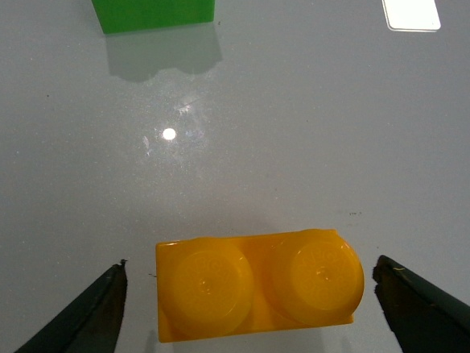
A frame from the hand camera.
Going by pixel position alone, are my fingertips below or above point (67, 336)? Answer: Above
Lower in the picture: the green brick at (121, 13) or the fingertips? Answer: The fingertips
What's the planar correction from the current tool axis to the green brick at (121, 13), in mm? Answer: Left: 56 mm; up: 67 mm
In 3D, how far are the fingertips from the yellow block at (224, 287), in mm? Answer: ~18 mm
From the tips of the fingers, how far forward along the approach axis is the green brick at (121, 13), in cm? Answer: ~11.5 cm
